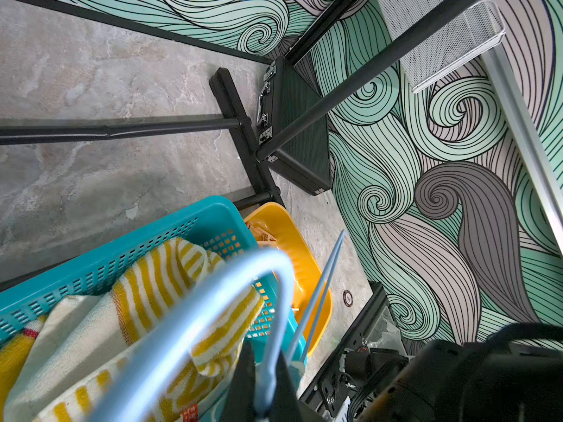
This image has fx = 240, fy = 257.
[INFO] the spot at <412, 326> distance from viewpoint: 775 millimetres.
[INFO] z offset the spot at <429, 202> from the spot at <217, 91>: 163 millimetres.
[INFO] sensor-to-spot at <98, 125> distance: 329 millimetres.
[INFO] distance from camera to the spot at <339, 271>: 649 millimetres.
